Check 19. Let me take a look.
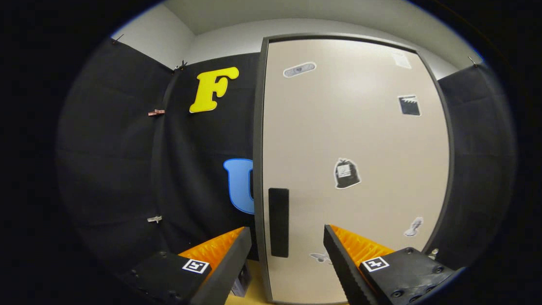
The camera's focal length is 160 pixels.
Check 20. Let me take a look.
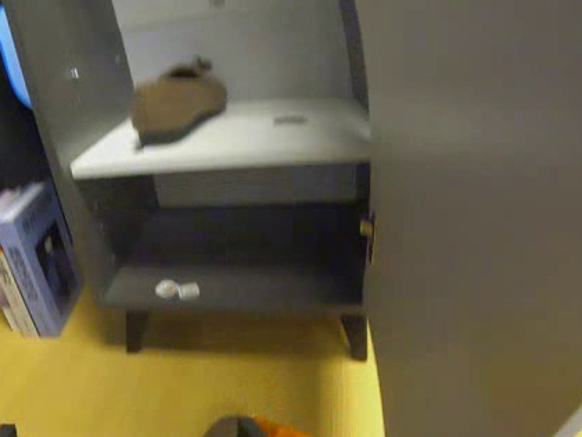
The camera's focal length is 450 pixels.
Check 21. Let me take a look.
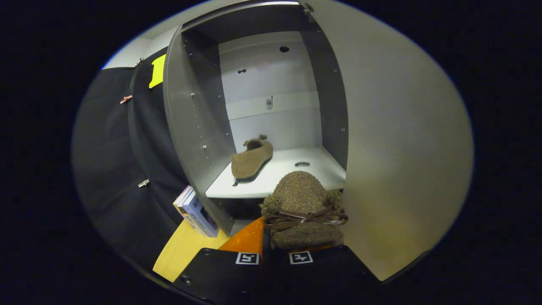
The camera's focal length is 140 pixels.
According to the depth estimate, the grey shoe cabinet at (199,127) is thirty-one centimetres from the camera.
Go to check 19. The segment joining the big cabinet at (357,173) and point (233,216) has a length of seventy centimetres.
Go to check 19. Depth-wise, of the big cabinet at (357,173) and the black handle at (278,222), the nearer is the big cabinet.
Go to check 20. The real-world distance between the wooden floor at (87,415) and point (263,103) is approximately fifty-seven centimetres.
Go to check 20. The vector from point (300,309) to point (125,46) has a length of fifty-two centimetres.
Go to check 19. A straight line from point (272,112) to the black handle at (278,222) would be twenty-two centimetres long.
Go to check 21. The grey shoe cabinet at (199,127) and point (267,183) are twenty-four centimetres apart.
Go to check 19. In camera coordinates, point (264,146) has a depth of twenty-seven centimetres.
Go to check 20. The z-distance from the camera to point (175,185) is eighty-one centimetres.
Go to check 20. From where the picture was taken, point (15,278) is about fifty-nine centimetres away.
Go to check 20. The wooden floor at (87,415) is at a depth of fifty-one centimetres.
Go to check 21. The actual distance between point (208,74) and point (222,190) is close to forty-one centimetres.
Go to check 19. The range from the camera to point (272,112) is twenty-seven centimetres.
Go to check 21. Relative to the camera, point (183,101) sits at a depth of twenty-four centimetres.
